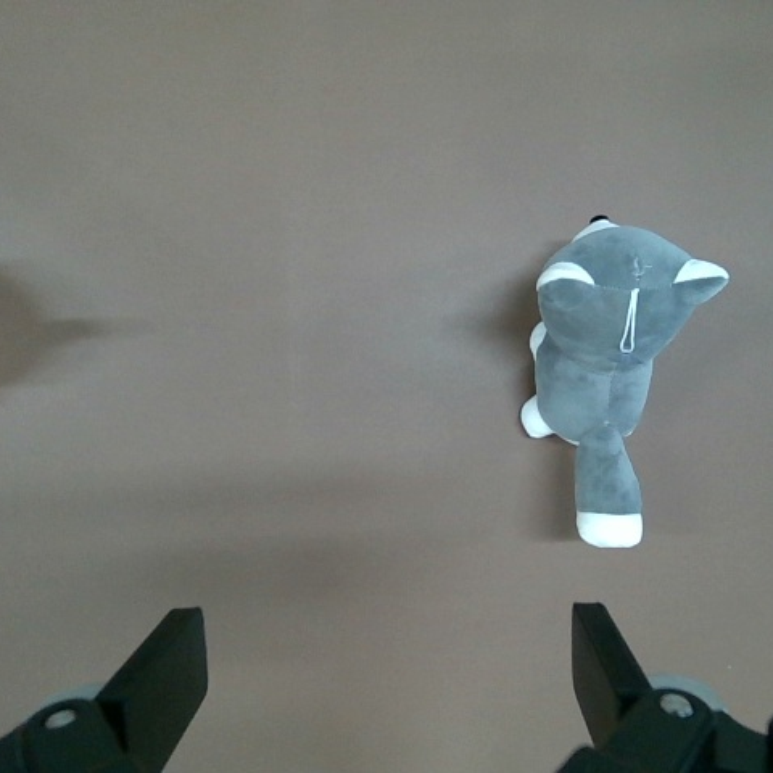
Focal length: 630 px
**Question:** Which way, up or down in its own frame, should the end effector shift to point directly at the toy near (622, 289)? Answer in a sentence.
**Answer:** To aim directly at the toy near (622, 289), the end effector must shift, in its own frame, up.

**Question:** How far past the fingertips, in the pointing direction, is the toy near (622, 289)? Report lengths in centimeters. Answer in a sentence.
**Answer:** The forward distance from the fingertips along the gripper's pointing direction to the toy near (622, 289) is 30.1 centimeters.

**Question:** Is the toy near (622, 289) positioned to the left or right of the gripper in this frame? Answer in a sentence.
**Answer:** The toy near (622, 289) lies to the gripper's right.

